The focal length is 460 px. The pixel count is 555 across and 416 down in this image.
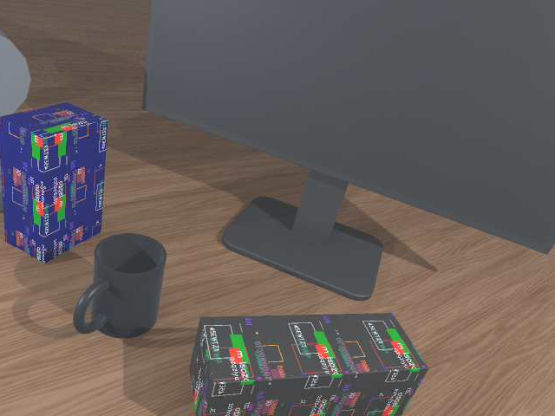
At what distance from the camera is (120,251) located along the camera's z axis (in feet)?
1.558

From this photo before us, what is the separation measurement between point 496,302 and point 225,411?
0.472m

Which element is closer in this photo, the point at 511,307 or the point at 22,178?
the point at 22,178

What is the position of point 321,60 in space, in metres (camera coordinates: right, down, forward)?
(0.053, -0.181, 0.563)

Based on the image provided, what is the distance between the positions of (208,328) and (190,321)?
10.6 cm

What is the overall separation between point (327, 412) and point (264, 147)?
1.155ft

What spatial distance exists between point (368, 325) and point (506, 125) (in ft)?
0.928

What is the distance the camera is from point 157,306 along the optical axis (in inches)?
18.47

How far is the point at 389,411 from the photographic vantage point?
44.6cm

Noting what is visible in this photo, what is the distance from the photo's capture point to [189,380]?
0.433 meters

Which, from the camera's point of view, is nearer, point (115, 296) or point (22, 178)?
point (115, 296)

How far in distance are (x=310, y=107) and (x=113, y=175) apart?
1.107 ft

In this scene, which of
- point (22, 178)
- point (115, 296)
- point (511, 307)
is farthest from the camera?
point (511, 307)

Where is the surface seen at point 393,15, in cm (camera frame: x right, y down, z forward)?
(13.0, -21.7, 51.9)

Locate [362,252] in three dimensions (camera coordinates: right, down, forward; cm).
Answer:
(12.5, 6.6, 68.4)

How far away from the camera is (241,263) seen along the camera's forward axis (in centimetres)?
60.8

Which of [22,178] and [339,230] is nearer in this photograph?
[22,178]

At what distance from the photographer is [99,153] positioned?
1.729 ft

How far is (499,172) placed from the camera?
55.3 cm

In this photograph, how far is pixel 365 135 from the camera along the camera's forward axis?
58.5 cm

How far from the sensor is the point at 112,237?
0.459 m

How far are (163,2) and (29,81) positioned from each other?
19.6cm

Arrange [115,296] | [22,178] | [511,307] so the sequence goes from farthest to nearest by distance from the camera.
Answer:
[511,307]
[22,178]
[115,296]
